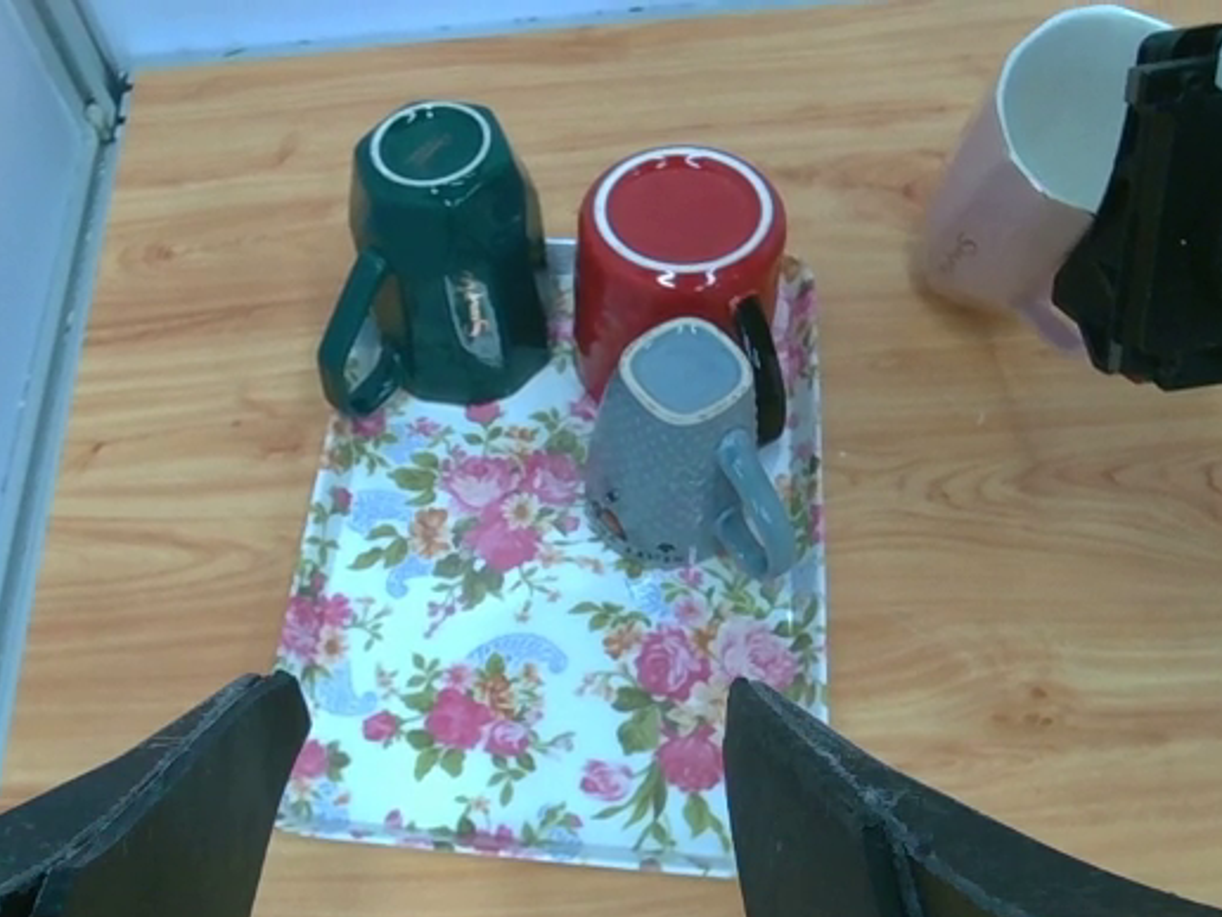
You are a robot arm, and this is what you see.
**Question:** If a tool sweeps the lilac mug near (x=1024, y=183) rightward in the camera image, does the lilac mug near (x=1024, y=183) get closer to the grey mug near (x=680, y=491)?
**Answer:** no

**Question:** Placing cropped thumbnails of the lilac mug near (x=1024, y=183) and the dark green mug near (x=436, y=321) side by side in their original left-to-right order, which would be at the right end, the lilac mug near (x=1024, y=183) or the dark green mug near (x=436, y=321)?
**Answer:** the lilac mug

